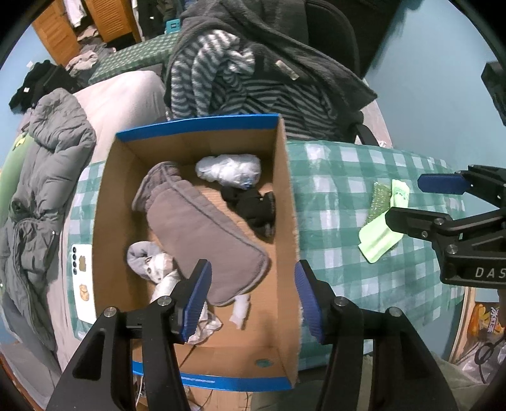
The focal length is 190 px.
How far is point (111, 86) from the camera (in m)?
0.702
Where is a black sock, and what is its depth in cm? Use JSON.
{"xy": [253, 209], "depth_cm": 25.3}
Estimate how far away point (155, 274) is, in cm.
21.2
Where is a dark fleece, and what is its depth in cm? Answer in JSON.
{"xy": [304, 57], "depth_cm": 30.9}
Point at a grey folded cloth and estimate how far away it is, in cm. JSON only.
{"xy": [206, 231], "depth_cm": 24.1}
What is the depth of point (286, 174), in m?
0.193
